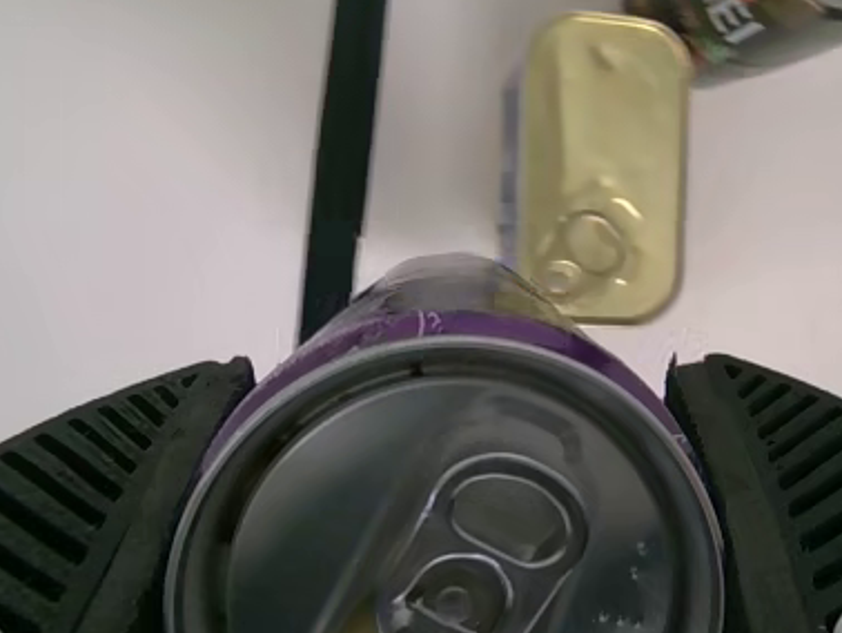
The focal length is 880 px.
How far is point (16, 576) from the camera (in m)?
0.079
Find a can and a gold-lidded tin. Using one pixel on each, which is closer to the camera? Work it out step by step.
Can: pixel (444, 593), depth ≈ 8.5 cm
Gold-lidded tin: pixel (598, 103), depth ≈ 28.0 cm
Depths: 8.5 < 28.0
Closer: can
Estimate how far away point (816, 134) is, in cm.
35.2
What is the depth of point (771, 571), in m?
0.079
